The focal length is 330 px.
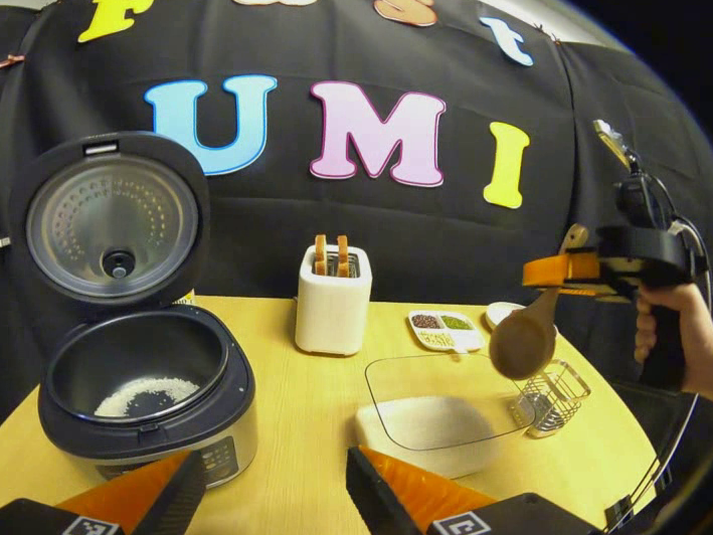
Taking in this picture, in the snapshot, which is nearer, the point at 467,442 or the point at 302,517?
the point at 302,517

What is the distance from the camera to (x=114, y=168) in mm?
244

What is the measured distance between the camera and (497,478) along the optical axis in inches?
12.18

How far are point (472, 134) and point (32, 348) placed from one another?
1.455 meters

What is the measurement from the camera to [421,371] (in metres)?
0.544

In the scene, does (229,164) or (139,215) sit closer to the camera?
(139,215)

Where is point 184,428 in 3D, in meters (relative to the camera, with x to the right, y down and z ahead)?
(-0.130, 0.145, 0.196)

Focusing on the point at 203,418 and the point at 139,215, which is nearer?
the point at 203,418

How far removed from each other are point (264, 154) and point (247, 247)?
0.268 m

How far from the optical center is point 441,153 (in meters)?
0.774

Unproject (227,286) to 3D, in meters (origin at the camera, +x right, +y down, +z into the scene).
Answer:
(-0.327, 0.050, 0.772)

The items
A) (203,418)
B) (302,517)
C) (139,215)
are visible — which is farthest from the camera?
(139,215)

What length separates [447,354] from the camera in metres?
0.610

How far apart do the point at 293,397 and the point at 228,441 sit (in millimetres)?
226

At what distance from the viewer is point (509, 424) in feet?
1.351

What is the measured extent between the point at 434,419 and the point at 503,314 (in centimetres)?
49.5

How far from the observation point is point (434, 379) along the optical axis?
524 millimetres

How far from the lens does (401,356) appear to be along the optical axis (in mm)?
590

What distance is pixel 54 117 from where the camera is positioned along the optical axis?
491 mm

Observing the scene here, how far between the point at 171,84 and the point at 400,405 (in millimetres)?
913

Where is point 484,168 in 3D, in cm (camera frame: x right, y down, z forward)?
(36.4, -31.0, 80.0)

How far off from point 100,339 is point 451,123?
90.7cm

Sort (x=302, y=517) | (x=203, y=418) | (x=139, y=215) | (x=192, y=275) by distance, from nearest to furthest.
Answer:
(x=203, y=418) < (x=302, y=517) < (x=139, y=215) < (x=192, y=275)
